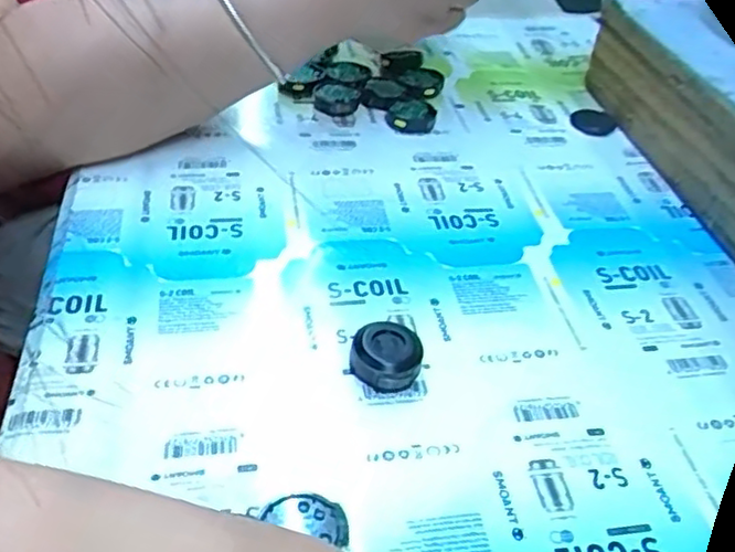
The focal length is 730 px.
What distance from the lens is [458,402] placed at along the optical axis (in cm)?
29.6

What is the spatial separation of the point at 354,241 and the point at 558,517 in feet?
0.56

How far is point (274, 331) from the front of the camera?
1.055 feet

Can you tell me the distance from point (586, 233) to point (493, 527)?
0.20m

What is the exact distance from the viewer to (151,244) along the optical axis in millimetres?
359

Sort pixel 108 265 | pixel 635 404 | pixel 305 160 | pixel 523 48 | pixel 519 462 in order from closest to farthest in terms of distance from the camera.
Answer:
pixel 519 462
pixel 635 404
pixel 108 265
pixel 305 160
pixel 523 48

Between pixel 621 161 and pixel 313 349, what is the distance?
0.829 ft

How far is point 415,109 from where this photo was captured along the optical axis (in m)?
0.47

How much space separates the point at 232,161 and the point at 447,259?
0.14 m

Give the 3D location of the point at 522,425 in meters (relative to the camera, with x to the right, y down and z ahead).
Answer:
(0.061, 0.059, 0.289)

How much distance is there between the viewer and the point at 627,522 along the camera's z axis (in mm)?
261

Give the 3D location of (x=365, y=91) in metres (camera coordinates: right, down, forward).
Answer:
(-0.001, -0.122, 0.483)

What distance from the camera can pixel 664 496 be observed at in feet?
0.89

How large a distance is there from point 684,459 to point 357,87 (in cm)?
30.9

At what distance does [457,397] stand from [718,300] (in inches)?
6.14

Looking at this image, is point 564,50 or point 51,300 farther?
point 564,50

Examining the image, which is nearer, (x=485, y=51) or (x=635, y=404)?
(x=635, y=404)

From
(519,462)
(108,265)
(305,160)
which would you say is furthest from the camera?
(305,160)

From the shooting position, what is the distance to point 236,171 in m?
0.41

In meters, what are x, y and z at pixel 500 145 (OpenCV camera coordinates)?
(0.085, -0.083, 0.464)

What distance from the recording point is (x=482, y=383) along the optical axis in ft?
1.00

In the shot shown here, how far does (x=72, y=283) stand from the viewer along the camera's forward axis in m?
0.33

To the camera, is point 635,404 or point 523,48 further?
point 523,48
